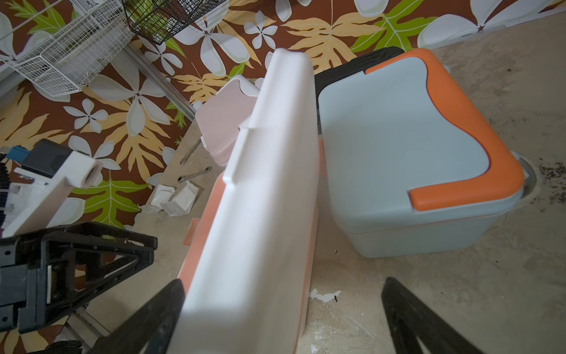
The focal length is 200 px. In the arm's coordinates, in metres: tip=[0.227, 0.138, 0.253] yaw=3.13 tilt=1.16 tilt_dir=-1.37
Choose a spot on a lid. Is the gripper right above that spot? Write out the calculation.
Lid: pixel (409, 165)
Going straight down, the gripper lands at: (282, 289)
Error right in the picture ≈ 0.092 m
Error up in the picture ≈ 0.106 m
Picture right, in the arm's axes = (cos(yaw), sin(yaw)) = (cos(3.13), sin(3.13)) = (-1.000, 0.012)
Picture up, in the arm's axes = (-sin(yaw), cos(yaw)) = (-0.012, -1.000)
Move = error right · picture right + error up · picture up = 0.092 · (-1.000, 0.012) + 0.106 · (-0.012, -1.000) = (-0.093, -0.105) m
Target = tip + move = (0.227, 0.138) + (-0.093, -0.105) = (0.134, 0.033) m
Distance to move = √((-0.093)² + (-0.105)²) = 0.140 m
Lined up (within 0.02 m)? 0.140 ≥ 0.02, so no
